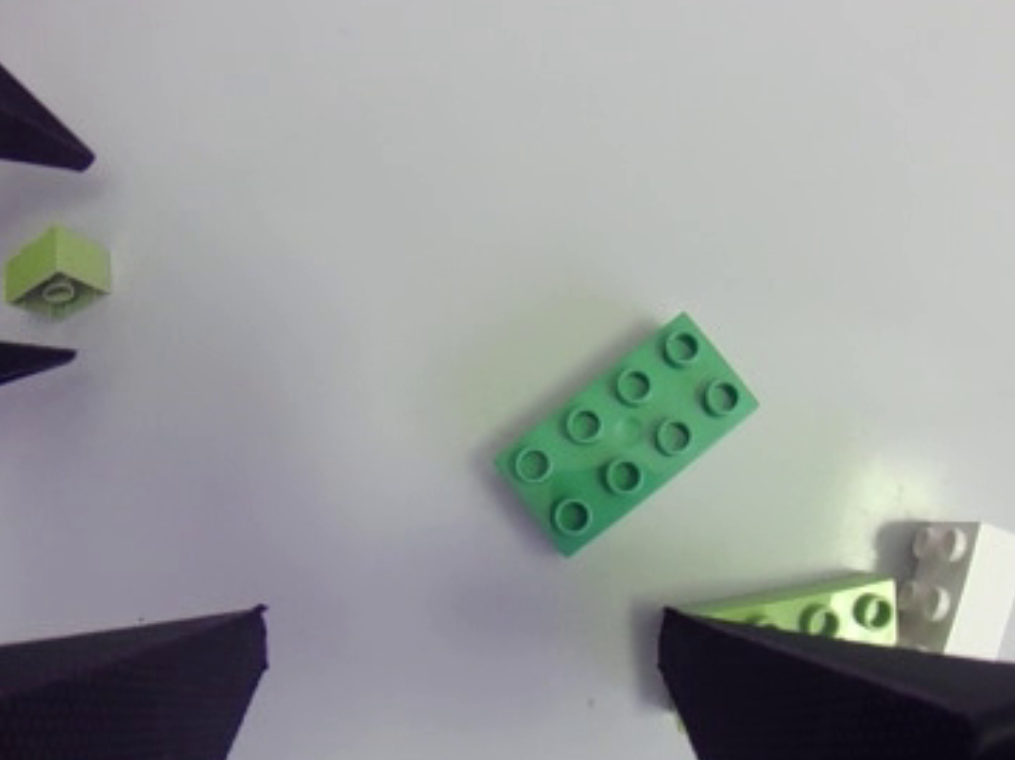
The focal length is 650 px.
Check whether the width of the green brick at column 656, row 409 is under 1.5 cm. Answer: nope
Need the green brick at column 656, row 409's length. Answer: around 6.3 cm
